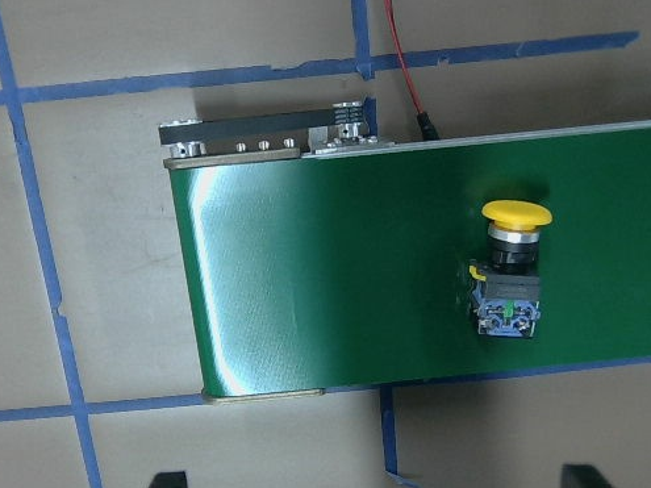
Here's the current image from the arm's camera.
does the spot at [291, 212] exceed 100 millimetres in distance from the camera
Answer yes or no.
Yes.
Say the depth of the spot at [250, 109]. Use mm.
419 millimetres.
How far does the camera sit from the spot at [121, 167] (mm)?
427 millimetres.
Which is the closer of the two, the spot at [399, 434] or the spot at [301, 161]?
The spot at [301, 161].
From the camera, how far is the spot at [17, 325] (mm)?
454 millimetres.
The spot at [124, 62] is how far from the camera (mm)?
409 millimetres.
